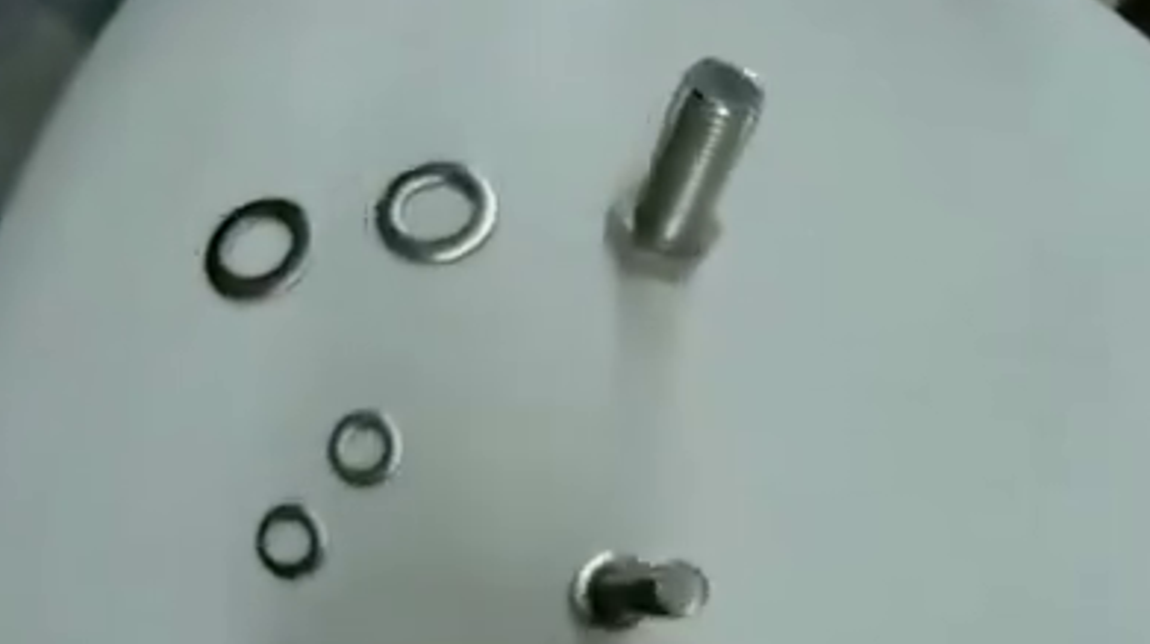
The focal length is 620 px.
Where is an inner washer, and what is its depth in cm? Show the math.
Location: (363, 421)
Opposite edges: (363, 410), (363, 486)
Size in pixels = 486 - 410 = 76 px
True size: about 2.0 cm
Depth = focal length * true size / size in pixels = 620 * 2.0 / 76 = 16.3 cm
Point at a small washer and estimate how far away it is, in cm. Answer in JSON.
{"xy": [454, 245], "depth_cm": 17.3}
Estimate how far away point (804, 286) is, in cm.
17.7
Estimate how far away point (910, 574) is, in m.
0.153
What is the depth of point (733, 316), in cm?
17.2
